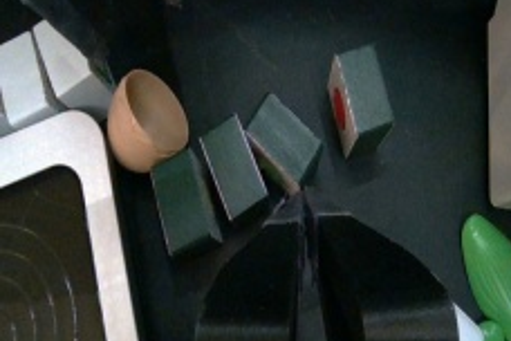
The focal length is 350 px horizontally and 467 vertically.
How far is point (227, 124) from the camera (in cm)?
17.9
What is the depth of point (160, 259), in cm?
20.1
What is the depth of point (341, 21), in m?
0.232
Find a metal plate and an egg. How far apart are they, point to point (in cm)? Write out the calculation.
Metal plate: at (45, 272), depth ~ 17.0 cm
Egg: at (146, 115), depth ~ 18.7 cm
Offset across the image ~ 7.3 cm
Depth offset = 18.7 - 17.0 = 1.7 cm
Total distance = sqrt(offset across the image**2 + depth offset**2) = sqrt(7.3**2 + 1.7**2) = 7.5 cm
